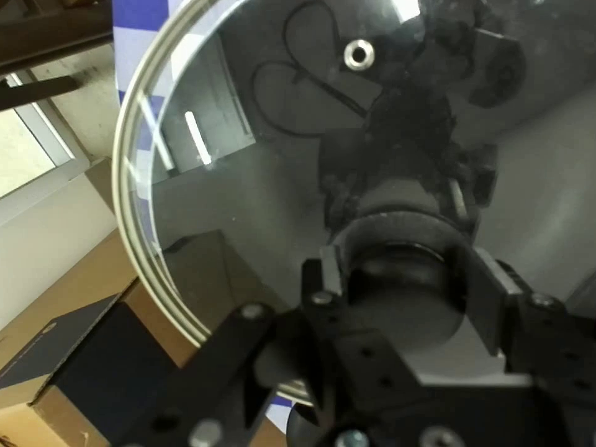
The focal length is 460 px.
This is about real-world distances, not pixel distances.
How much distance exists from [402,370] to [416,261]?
2.70 inches

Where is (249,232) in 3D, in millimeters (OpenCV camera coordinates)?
(-22, 4, 209)

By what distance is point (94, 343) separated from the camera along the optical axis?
61.5 cm

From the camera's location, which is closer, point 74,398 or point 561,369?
point 561,369

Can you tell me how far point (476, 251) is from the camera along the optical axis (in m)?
0.155

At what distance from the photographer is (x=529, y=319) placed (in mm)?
112

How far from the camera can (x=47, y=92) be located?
104.9 centimetres

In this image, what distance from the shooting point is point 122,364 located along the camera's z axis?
0.647 meters

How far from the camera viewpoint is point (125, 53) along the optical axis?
307 mm

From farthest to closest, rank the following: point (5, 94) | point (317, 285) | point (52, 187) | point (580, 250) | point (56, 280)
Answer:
point (52, 187)
point (56, 280)
point (5, 94)
point (580, 250)
point (317, 285)

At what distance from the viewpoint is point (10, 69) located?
1.895 feet

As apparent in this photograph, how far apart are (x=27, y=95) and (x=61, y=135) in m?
0.288

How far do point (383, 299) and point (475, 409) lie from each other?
67 millimetres

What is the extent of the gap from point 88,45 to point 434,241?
2.255 ft

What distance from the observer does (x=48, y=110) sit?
1.210 meters

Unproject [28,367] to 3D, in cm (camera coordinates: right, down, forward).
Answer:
(-35.5, 19.0, 61.6)

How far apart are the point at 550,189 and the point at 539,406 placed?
0.433 ft

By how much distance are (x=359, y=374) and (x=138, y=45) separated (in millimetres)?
282

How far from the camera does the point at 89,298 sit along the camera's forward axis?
0.749 m

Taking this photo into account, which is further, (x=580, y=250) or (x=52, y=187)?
(x=52, y=187)

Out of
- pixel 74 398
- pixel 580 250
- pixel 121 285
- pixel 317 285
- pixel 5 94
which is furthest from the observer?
pixel 5 94

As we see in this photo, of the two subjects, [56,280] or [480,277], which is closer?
[480,277]

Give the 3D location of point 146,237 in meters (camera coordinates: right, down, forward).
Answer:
(-0.067, 0.006, 0.206)
